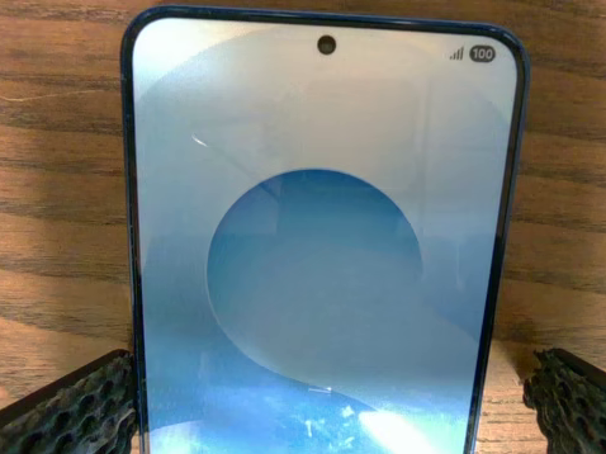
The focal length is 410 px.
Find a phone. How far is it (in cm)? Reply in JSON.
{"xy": [322, 126], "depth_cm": 8.1}
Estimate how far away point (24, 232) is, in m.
0.09
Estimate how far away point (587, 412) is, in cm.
7.4
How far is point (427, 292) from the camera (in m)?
0.09
